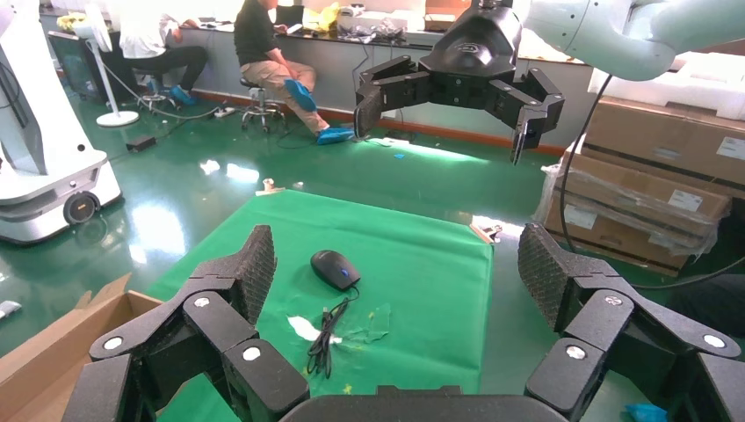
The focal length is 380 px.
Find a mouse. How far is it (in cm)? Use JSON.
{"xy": [336, 268], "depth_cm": 74.1}
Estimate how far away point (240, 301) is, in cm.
12.1
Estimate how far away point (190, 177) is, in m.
2.53
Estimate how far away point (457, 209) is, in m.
2.37
